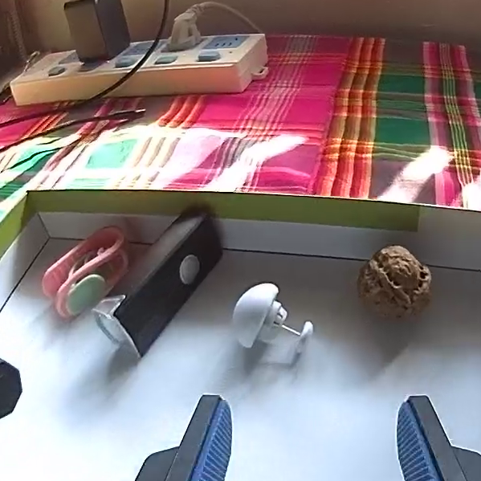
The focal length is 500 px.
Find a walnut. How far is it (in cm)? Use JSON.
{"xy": [394, 281], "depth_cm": 18.8}
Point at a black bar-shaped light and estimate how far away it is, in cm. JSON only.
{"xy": [165, 293], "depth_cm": 20.3}
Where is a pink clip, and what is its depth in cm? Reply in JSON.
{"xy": [89, 269], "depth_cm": 21.4}
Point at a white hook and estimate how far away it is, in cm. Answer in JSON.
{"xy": [262, 321], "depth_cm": 18.4}
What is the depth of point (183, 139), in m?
0.318
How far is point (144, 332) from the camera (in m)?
0.197
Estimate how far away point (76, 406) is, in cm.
18.5
